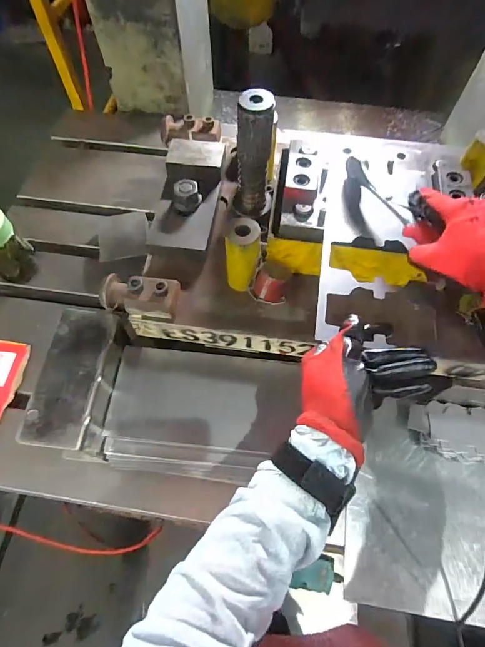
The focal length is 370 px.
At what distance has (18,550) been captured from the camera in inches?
51.99

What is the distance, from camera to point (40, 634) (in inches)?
51.12

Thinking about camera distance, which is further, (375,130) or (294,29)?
(294,29)

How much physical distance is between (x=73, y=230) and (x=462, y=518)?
0.779 metres

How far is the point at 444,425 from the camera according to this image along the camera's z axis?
1.722ft

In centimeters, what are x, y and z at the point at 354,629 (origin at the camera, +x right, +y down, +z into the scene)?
(21.1, 57.7, 69.9)

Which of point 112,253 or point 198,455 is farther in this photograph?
point 112,253

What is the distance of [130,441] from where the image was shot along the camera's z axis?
454 mm

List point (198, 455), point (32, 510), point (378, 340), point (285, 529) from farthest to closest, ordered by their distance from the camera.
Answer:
point (32, 510) > point (198, 455) > point (378, 340) > point (285, 529)

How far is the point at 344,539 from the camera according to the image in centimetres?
47.2

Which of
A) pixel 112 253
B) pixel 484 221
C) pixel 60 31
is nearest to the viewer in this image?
pixel 484 221

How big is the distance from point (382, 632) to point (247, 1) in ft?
4.900

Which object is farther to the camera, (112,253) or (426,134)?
(426,134)

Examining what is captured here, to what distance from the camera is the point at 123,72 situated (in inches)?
31.21

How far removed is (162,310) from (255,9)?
301mm

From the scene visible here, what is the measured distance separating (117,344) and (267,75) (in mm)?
1853

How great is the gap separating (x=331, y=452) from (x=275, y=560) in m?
0.086

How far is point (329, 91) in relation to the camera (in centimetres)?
176.7

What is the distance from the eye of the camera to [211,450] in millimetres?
463

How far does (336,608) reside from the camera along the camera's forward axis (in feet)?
3.879

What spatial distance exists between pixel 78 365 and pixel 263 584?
0.306 metres

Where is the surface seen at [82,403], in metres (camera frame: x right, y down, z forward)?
(-0.182, 0.091, 0.422)

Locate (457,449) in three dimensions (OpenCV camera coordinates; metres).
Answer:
(0.296, 0.173, 0.510)
